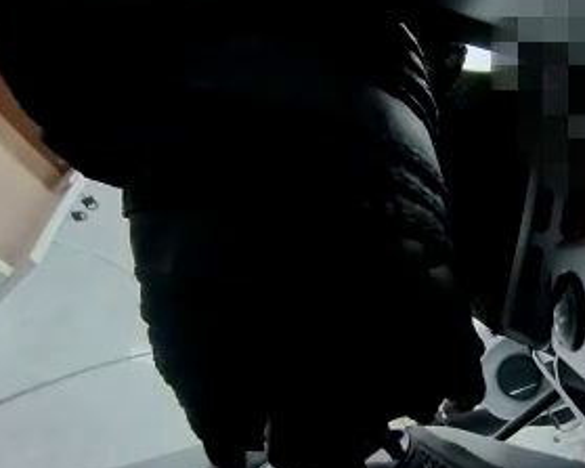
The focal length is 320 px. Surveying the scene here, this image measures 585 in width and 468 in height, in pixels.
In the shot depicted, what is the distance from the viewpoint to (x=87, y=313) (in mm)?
819

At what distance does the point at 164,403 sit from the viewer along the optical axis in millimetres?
777

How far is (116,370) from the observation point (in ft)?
2.511

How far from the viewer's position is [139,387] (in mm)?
771

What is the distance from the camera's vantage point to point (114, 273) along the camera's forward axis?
3.110ft

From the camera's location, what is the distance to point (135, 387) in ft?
2.512

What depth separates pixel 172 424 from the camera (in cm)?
74.7

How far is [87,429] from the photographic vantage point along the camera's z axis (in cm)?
62.7
